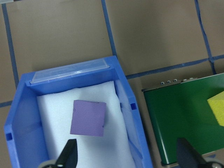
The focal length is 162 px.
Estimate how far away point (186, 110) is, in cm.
32.8
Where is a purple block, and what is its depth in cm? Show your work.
Position in the image: (88, 118)
Opposite edges: (86, 135), (90, 101)
Apparent span = sqrt((90 - 86)**2 + (135 - 101)**2) = 34 px
Actual span ~ 6.1 cm
Distance from the camera = focal length * actual span / apparent span = 162 * 6.1 / 34 = 29.1 cm
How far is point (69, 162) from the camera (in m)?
0.12
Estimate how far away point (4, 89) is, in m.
0.37
